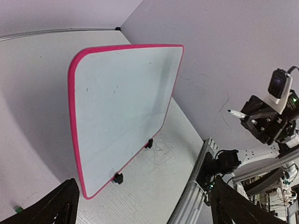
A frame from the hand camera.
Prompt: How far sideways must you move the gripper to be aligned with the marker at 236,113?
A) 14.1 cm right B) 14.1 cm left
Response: A) 14.1 cm right

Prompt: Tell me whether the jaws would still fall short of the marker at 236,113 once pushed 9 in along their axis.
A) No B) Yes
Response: A) No

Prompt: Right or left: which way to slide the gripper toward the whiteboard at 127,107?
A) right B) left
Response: B) left

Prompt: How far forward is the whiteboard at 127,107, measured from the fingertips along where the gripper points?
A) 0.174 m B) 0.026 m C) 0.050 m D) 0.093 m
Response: A) 0.174 m

